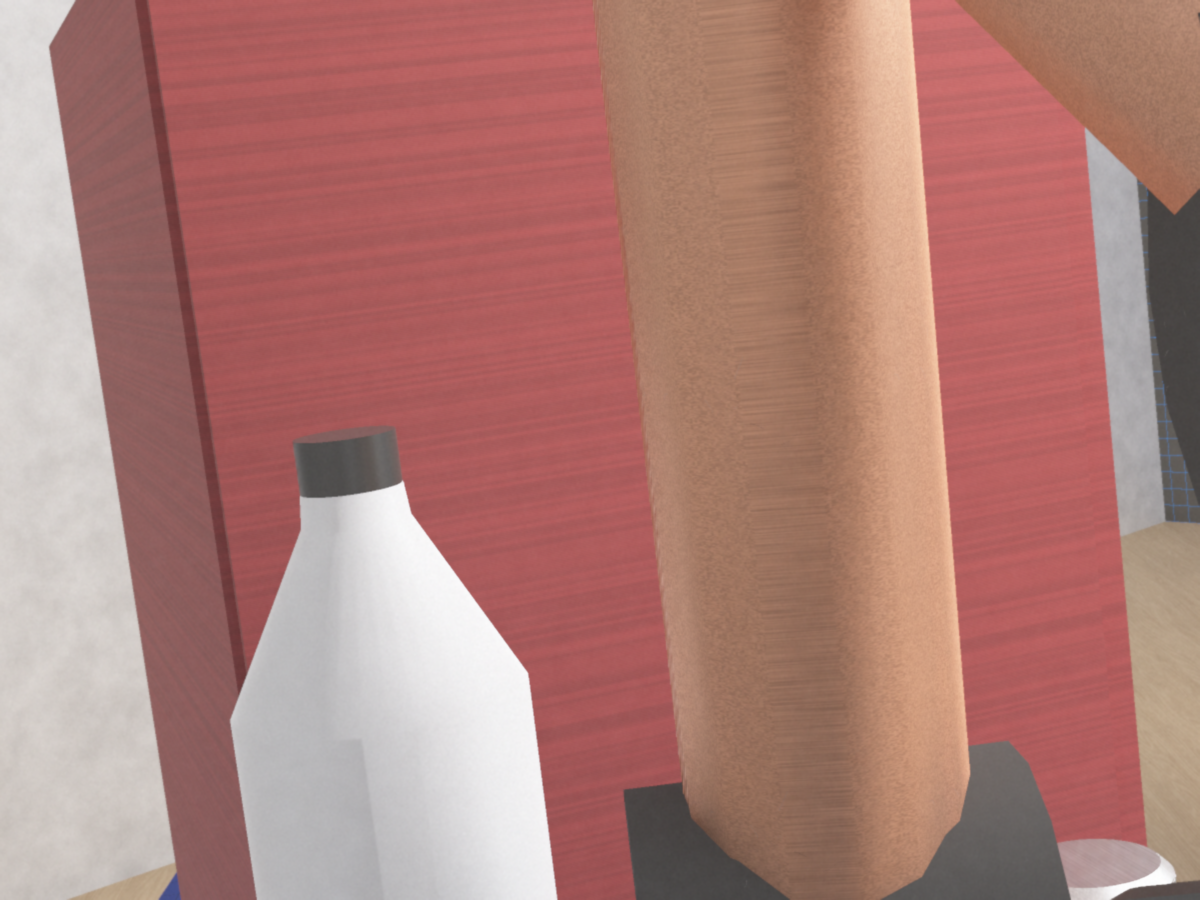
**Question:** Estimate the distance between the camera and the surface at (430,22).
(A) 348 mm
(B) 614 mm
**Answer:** B

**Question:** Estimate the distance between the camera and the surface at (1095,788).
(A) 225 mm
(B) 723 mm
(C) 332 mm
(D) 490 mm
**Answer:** B

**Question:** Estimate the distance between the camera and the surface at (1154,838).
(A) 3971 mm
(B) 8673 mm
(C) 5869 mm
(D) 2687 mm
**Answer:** D

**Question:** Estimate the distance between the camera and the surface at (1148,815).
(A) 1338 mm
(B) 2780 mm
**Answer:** B

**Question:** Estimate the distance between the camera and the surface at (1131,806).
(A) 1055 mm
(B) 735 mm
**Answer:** B

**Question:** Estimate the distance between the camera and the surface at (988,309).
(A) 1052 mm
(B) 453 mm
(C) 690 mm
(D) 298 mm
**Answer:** C

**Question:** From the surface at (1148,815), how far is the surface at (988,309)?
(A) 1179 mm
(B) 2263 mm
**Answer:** B

